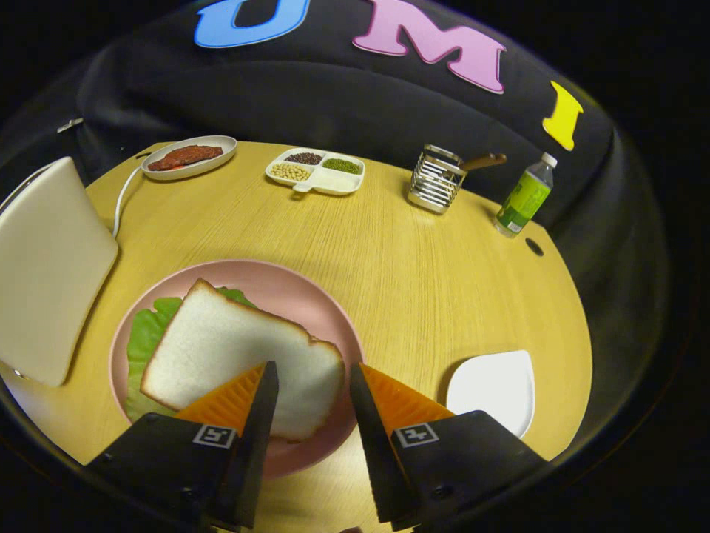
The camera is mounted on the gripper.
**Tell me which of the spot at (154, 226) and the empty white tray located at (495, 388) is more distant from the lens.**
the spot at (154, 226)

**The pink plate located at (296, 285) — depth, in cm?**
20.4cm

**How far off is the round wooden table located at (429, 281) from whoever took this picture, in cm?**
28.6cm

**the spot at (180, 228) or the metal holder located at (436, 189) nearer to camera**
the spot at (180, 228)

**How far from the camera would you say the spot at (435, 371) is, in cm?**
20.5cm

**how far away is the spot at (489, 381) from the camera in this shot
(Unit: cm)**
20.0cm

